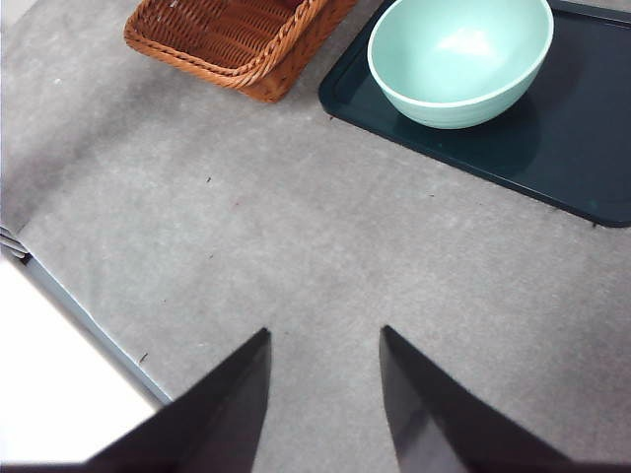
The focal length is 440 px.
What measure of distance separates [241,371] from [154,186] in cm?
35.8

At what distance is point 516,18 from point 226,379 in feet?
1.086

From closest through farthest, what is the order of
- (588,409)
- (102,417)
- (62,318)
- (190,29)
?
(588,409)
(102,417)
(62,318)
(190,29)

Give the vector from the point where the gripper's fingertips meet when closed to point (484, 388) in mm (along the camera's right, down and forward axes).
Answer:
(93, 60, 137)

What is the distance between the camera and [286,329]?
314 mm

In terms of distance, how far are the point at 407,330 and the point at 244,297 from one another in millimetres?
125

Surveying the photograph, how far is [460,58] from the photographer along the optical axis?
356 millimetres

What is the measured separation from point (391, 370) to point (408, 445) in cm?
1.6

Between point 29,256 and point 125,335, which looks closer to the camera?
point 125,335

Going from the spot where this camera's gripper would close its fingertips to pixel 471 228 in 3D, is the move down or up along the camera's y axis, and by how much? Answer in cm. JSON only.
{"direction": "up", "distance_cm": 3.4}

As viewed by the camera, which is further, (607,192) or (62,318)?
(62,318)

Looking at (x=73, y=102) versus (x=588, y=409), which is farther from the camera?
(x=73, y=102)

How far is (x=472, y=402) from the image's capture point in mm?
82

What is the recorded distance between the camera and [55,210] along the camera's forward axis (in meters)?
0.445

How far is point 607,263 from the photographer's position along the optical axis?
26.7 centimetres

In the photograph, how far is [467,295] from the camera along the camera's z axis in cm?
28.5

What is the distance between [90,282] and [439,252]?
298 mm

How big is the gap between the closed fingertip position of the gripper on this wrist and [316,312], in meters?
0.190

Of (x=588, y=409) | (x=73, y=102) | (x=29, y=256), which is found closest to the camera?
(x=588, y=409)

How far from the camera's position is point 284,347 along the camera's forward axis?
30.9 centimetres

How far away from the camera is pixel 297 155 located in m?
0.378

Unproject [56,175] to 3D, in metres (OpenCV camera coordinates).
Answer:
(-0.279, -0.062, 0.468)

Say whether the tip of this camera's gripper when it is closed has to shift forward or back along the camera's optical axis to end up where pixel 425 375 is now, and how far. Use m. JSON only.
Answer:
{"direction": "back", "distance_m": 0.031}

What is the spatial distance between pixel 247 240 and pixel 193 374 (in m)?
0.108

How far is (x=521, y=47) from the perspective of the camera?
1.040 feet

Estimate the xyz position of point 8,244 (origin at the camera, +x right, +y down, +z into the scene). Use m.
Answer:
(-0.317, 0.010, 0.449)

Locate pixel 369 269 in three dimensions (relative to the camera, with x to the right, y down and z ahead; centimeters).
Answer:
(3.2, 2.4, 31.3)
